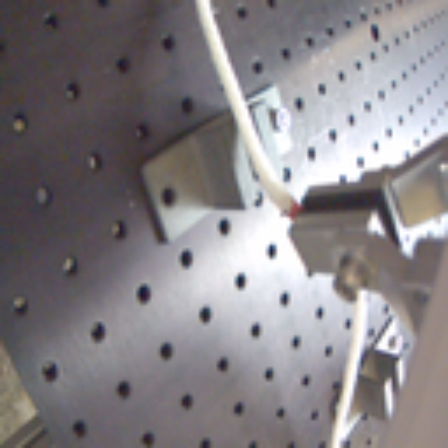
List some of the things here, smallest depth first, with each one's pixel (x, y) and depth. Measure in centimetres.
- grey metal bracket: [208, 169]; 17.5 cm
- grey metal bracket: [383, 369]; 27.1 cm

